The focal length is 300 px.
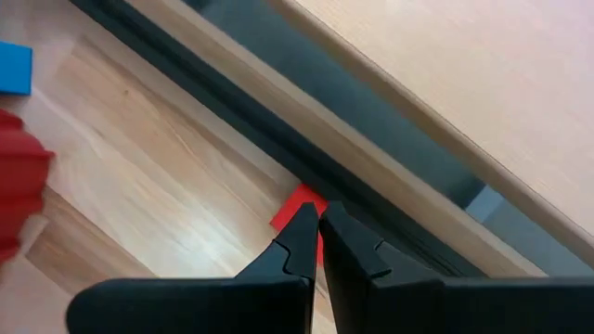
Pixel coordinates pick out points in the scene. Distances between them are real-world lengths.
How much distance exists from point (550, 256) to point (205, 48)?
9.07 inches

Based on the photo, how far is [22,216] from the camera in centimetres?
18.5

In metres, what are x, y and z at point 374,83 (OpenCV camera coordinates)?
(0.040, -0.042, 0.152)

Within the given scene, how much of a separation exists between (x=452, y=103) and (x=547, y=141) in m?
0.046

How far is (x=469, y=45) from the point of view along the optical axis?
14.0 centimetres

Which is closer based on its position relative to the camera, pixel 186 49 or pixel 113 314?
pixel 113 314

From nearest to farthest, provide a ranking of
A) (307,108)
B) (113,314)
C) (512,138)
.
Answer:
(113,314) < (512,138) < (307,108)

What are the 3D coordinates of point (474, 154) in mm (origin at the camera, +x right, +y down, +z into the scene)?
(86, -6, 144)

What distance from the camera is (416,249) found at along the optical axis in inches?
6.74

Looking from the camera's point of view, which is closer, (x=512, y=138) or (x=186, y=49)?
(x=512, y=138)

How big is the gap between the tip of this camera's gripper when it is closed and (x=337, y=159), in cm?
7.0

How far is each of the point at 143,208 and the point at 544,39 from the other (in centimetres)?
23.2

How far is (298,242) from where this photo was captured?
7.4cm

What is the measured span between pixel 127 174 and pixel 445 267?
19.9 cm

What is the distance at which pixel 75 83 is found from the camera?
193 millimetres

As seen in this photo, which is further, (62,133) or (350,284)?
(62,133)

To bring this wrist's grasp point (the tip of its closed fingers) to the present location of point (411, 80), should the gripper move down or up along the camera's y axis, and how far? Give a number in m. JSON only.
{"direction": "up", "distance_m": 0.059}

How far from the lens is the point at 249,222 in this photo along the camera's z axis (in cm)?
18.3

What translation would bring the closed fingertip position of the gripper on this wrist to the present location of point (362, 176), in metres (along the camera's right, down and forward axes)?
(0.028, -0.013, 0.064)

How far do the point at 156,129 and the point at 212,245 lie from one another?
0.263ft

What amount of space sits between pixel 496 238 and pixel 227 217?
0.510ft

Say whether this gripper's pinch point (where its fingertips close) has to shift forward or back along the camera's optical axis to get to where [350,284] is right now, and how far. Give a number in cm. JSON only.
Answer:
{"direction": "back", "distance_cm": 4.2}

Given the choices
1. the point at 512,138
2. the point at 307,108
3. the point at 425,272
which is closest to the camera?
the point at 425,272

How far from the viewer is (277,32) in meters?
0.176

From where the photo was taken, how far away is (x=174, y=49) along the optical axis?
0.179m

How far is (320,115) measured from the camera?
175mm

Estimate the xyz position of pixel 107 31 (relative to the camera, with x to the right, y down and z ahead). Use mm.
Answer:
(-121, -87, 192)
